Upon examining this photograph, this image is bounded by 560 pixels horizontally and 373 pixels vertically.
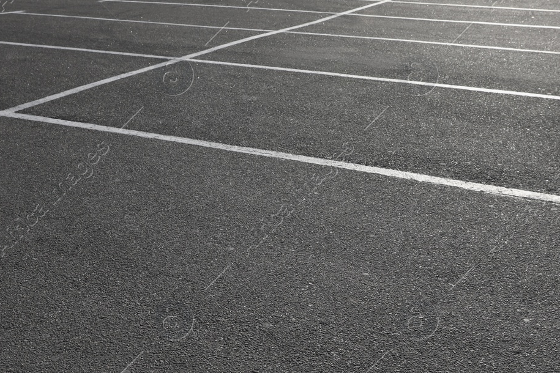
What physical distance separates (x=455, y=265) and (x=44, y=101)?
17.5 ft

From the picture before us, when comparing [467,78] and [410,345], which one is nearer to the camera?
[410,345]

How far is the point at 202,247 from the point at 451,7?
12165mm

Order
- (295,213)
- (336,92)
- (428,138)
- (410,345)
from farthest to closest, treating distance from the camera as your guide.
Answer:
(336,92) → (428,138) → (295,213) → (410,345)

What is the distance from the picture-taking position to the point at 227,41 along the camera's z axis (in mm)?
11286

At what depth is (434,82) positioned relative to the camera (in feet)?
27.2

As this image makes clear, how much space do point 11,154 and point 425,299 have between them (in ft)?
12.9

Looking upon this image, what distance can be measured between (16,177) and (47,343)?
2.47 m

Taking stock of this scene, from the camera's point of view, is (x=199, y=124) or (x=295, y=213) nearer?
(x=295, y=213)

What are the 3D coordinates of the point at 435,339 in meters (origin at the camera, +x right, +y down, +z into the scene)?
(0.74, 0.73, 3.35)

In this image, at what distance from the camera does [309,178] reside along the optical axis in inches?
212

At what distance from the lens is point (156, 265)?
4.09m

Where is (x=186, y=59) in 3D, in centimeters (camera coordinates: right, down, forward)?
(-129, -178, 995)

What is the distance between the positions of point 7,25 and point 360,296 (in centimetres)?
1160

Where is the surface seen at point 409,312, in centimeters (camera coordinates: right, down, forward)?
(66, 64, 357)

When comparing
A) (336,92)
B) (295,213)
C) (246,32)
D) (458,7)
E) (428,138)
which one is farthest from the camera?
(458,7)

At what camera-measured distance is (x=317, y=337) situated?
3.38 metres

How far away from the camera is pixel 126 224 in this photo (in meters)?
4.64

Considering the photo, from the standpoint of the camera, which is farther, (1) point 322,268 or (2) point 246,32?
(2) point 246,32

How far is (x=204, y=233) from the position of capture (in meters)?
4.50

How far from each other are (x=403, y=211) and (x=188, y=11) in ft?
36.5

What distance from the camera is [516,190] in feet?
16.8

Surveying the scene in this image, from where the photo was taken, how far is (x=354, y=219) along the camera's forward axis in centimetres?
466
